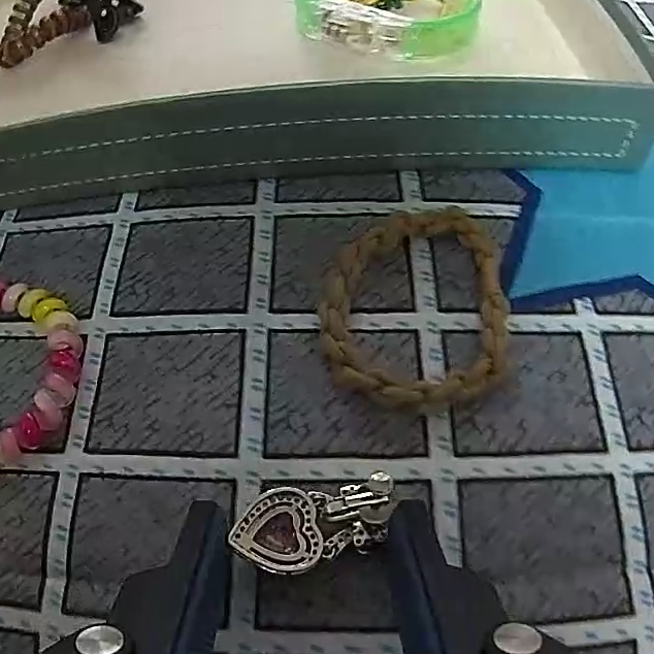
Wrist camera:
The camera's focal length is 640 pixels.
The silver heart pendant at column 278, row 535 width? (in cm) 1.9
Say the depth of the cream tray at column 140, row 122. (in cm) 16.5
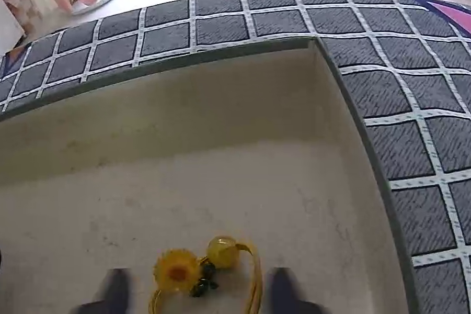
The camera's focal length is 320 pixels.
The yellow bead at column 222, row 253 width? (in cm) 1.3
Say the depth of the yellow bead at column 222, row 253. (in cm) 12.7
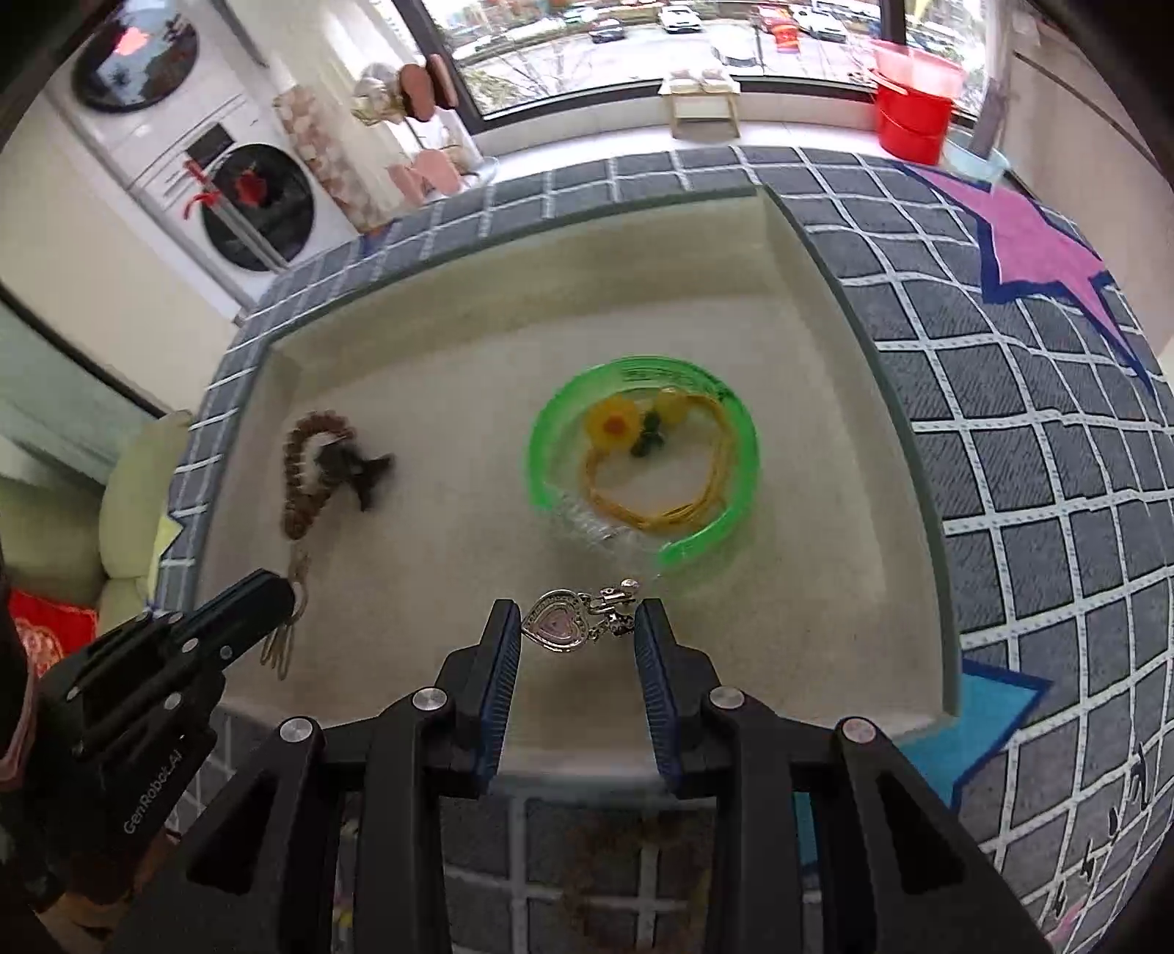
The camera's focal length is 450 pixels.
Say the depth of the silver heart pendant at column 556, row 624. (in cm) 12.8
